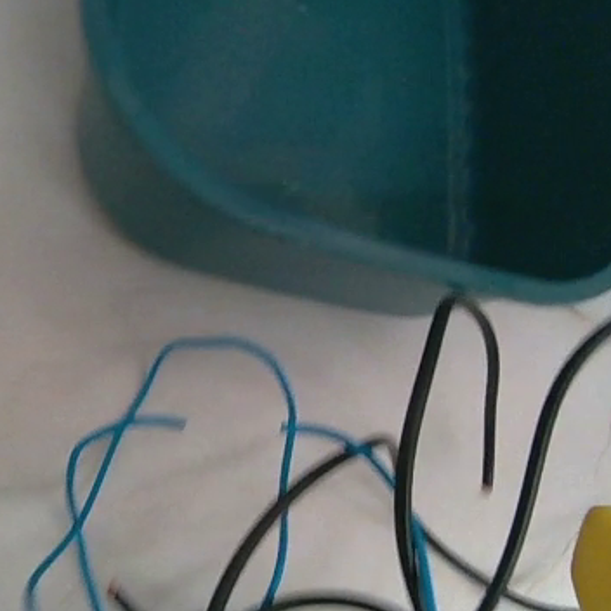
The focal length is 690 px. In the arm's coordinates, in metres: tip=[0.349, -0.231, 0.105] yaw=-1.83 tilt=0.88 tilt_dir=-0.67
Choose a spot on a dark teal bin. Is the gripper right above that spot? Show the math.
Dark teal bin: at (363, 96)
Going straight down, the gripper lands at: (77, 539)
Gap right in the image ≈ 0.091 m
Gap up in the image ≈ 0.148 m
Image right, in the arm's axes = (cos(yaw), sin(yaw)) = (cos(-1.83), sin(-1.83)) = (-0.256, -0.967)
Image up, in the arm's axes = (-sin(yaw), cos(yaw)) = (0.967, -0.256)
Move = gap right × image right + gap up × image up = 0.091 × (-0.256, -0.967) + 0.148 × (0.967, -0.256) = (0.120, -0.126) m
Goal = tip + move = (0.349, -0.231) + (0.120, -0.126) = (0.469, -0.357) m
Length of the move = √(0.120² + (-0.126)²) = 0.174 m
Lined up (within 0.02 m)? 0.174 ≥ 0.02, so no
